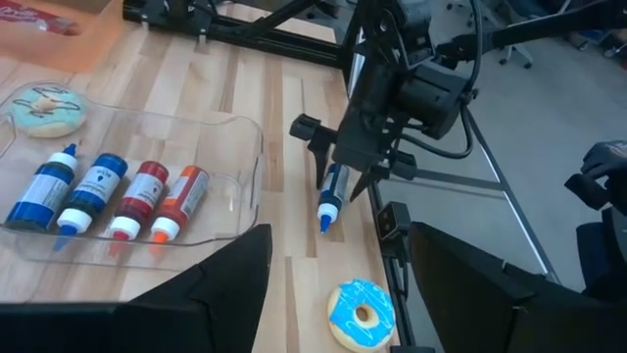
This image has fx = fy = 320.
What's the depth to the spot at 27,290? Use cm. Approximately 31.3 cm.
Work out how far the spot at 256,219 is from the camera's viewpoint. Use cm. Approximately 43.8 cm.
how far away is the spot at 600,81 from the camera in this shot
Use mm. Approximately 4255 mm.
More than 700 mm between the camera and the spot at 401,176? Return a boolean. False
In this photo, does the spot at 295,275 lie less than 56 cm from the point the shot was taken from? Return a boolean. True
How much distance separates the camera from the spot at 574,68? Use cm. Approximately 433.7 cm.
